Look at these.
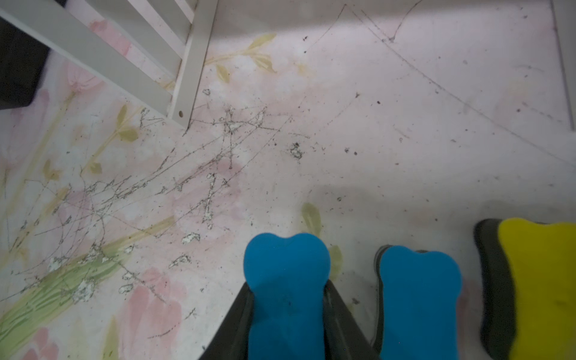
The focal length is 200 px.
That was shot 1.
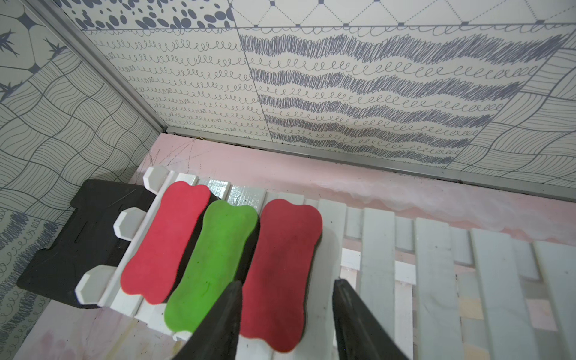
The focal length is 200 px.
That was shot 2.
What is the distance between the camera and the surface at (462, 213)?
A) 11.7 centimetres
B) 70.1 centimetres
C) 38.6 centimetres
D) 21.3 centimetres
C
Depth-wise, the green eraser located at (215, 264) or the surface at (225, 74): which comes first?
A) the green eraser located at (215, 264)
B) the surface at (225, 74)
A
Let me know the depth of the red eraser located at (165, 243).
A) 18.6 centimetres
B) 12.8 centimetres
B
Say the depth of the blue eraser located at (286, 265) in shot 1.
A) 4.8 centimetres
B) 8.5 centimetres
B
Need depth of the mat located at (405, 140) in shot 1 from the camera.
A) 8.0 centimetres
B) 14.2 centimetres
B
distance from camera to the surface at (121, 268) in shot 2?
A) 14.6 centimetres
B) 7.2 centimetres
A
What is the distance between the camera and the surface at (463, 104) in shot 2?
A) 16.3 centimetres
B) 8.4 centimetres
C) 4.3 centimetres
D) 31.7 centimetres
D
